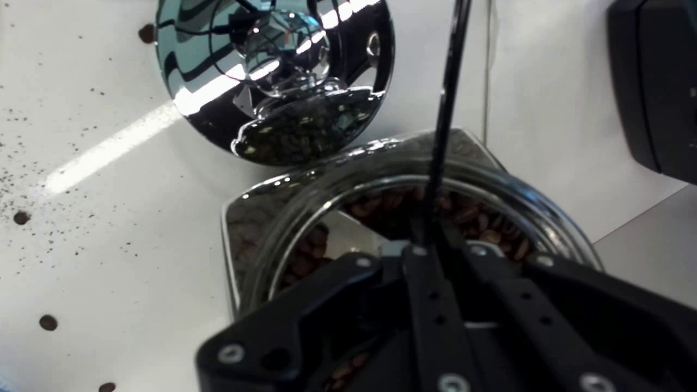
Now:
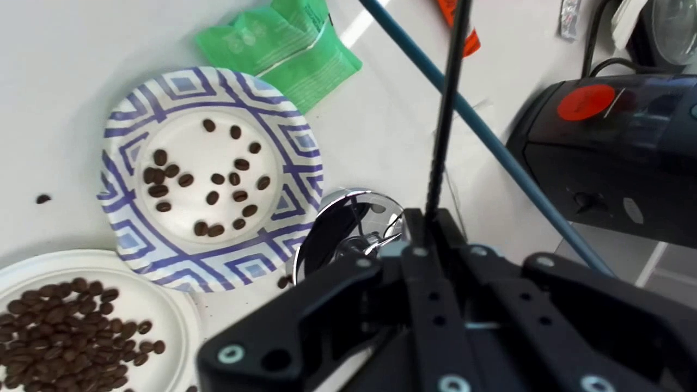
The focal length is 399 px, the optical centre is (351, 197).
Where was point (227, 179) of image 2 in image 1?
out of view
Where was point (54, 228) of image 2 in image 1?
out of view
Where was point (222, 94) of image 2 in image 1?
out of view
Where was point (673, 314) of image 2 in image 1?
on the gripper
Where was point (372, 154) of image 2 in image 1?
out of view
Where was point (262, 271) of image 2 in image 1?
out of view
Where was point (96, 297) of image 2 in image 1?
out of view
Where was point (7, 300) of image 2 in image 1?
out of view
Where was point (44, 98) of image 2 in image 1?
out of view
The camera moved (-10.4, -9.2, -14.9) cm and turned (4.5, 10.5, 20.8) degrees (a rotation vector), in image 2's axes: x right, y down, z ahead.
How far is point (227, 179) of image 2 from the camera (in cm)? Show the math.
In image 1: out of view, so can't triangulate
Estimated depth ≈ 29.9 cm
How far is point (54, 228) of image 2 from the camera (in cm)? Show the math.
In image 1: out of view, so can't triangulate
Estimated depth ≈ 25.2 cm
